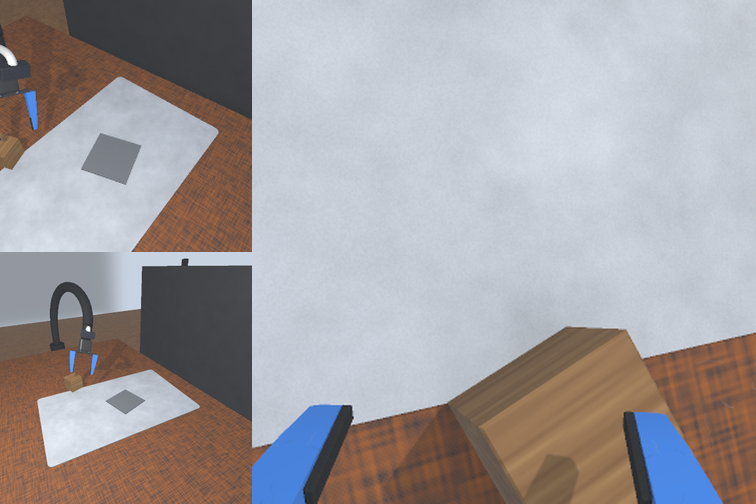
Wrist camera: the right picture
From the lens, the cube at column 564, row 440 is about 17.5cm away.
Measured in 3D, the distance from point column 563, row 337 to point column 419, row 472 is 7.0cm.
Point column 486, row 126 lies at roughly 23.4cm from the camera.
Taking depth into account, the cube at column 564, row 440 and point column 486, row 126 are 12.0cm apart.
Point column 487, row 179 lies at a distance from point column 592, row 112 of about 5.2cm.
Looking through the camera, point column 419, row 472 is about 21.7cm away.
